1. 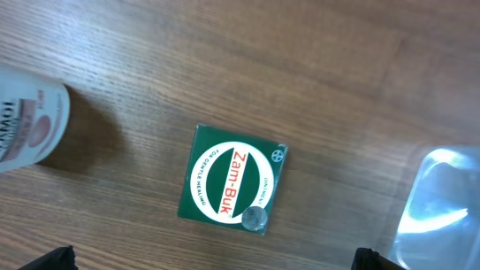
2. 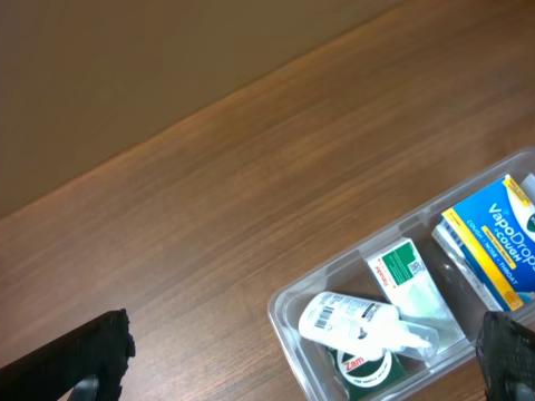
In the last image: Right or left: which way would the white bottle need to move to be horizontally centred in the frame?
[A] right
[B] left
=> B
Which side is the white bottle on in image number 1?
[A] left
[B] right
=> A
